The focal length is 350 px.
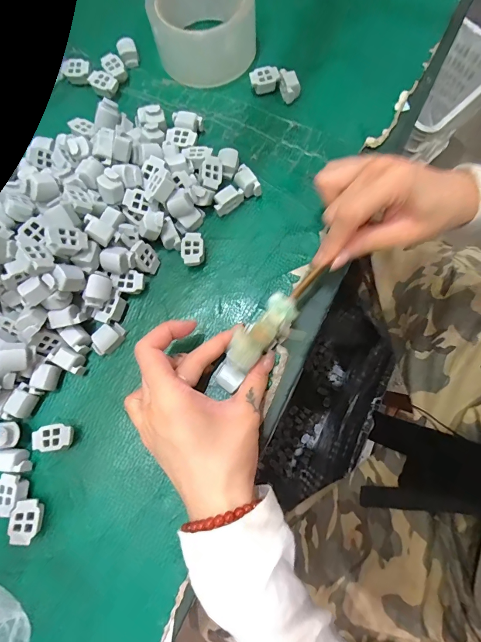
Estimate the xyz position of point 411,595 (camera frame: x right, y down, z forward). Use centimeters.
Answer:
(18.1, 28.9, 37.0)

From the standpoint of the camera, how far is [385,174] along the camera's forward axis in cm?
23.5

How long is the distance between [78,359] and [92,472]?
0.084 meters

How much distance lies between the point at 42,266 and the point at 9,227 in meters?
0.047

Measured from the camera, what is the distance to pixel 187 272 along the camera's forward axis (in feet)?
0.972

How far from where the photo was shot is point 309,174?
1.022 feet

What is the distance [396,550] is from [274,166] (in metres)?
0.436

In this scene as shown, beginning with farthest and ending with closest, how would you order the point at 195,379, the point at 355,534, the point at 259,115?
1. the point at 355,534
2. the point at 259,115
3. the point at 195,379

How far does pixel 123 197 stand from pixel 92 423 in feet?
0.586

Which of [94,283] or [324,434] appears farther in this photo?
[324,434]

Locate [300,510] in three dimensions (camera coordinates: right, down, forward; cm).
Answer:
(8.6, 26.9, 50.0)

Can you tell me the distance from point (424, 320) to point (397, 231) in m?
0.290

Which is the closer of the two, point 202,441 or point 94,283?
point 202,441

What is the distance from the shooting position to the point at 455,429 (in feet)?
1.335

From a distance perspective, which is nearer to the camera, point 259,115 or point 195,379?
point 195,379

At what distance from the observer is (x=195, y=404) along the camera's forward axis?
8.48 inches

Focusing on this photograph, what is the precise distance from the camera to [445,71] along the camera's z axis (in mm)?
1048

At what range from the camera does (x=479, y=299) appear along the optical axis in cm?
45.8

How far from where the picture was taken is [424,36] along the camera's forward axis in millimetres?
343

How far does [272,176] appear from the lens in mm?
315

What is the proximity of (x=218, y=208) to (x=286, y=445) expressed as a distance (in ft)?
2.682

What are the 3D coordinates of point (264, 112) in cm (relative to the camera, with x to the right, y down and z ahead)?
(2.3, -19.7, 33.2)

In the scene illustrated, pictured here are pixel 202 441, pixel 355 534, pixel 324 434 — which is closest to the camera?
pixel 202 441
